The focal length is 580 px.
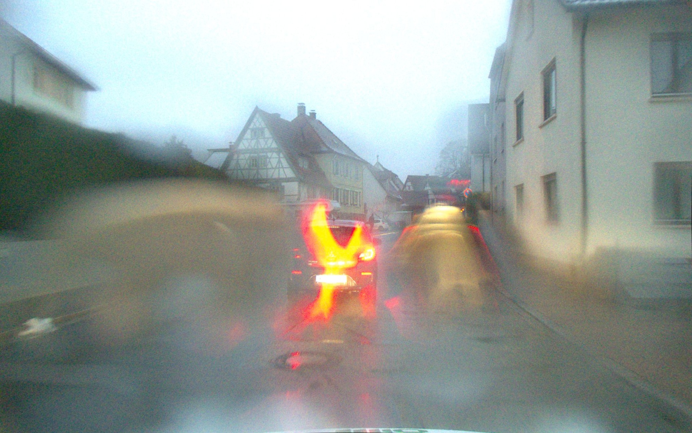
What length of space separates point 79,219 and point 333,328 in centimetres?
578

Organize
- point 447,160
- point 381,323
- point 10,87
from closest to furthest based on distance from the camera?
point 381,323
point 10,87
point 447,160

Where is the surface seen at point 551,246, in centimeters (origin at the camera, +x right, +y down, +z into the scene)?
(524, 85, 1527)

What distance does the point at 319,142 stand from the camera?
192 ft

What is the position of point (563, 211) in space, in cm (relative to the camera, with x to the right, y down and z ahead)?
(517, -2, 1418)

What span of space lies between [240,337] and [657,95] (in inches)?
421

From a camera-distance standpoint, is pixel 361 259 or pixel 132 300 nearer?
pixel 361 259

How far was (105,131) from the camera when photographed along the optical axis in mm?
12407

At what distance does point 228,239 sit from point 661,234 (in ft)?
46.3

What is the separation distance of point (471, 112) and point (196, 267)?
122 feet

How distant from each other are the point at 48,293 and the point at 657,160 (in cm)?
1274

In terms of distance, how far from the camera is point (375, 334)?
8271 millimetres

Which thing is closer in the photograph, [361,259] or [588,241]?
[361,259]

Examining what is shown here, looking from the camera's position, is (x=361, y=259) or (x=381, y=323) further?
(x=361, y=259)

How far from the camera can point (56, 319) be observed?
8.30m

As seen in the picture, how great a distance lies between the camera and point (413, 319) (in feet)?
29.5

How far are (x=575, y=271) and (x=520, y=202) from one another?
687 cm

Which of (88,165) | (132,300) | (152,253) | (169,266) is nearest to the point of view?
(132,300)

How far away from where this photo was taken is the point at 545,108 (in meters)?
16.2

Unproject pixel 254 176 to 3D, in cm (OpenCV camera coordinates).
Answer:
(-862, -309, 5183)

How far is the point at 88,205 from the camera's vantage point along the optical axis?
11880mm

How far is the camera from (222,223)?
21026mm

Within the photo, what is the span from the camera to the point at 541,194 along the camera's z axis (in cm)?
1626
